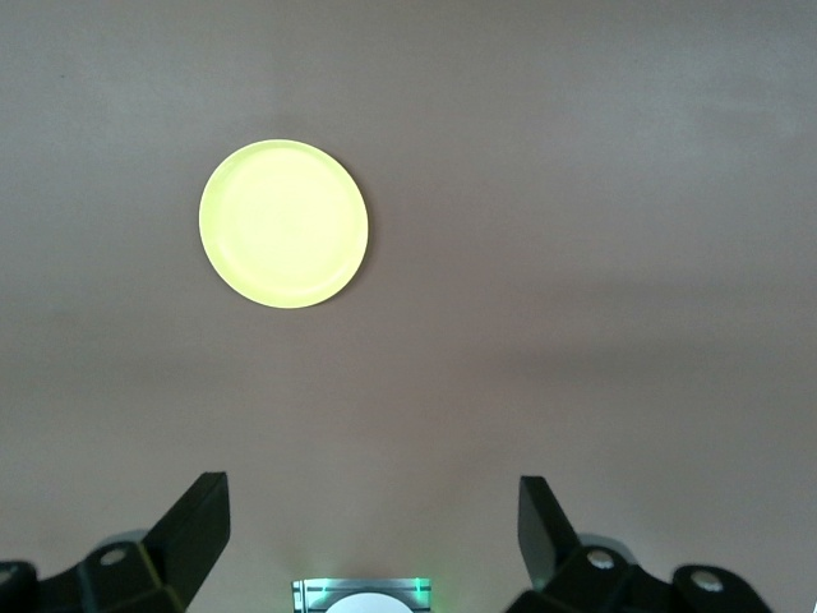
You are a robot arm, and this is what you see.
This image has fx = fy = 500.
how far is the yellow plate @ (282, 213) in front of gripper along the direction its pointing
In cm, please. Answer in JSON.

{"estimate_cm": 40.9}

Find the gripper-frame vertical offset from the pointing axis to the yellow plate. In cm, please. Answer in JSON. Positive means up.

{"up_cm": 12.0}

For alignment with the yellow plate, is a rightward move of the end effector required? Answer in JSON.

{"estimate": false}

